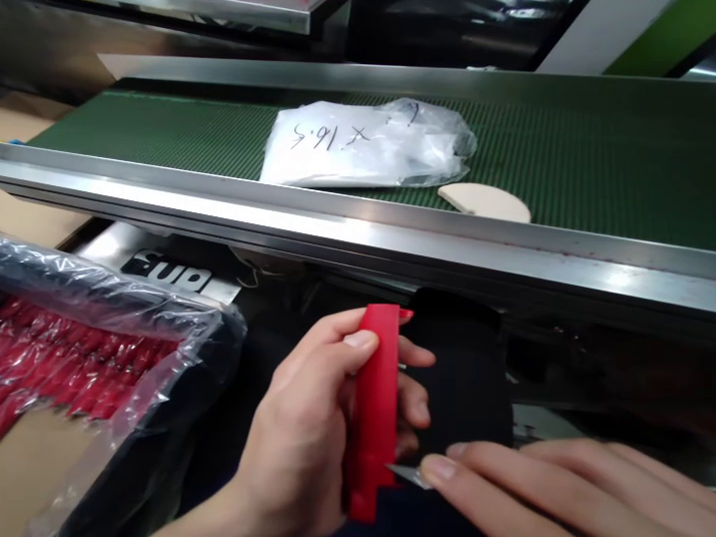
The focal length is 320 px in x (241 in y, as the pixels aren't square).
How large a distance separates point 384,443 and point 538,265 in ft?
0.78

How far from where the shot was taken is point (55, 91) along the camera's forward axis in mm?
697

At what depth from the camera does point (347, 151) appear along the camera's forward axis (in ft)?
1.20

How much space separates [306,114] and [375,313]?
0.38m

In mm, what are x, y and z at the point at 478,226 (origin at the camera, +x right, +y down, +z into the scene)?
(109, -51, 317)

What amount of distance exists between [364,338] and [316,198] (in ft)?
0.75

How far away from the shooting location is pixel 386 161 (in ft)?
1.20

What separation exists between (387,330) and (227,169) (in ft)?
1.07

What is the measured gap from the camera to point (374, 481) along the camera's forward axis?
0.14 m

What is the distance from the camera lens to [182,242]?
58.6 cm

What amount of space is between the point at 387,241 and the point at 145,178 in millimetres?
305

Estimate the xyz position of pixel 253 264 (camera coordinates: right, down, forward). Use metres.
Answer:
(-0.154, -0.009, 0.451)

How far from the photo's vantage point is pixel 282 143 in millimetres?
369

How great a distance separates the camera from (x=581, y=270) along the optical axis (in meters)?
0.31

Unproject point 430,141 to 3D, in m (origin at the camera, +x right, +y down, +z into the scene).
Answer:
(0.078, -0.186, 0.371)

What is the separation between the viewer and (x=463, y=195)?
34.6 cm

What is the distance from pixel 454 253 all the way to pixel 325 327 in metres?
0.18

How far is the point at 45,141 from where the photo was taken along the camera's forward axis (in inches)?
16.33
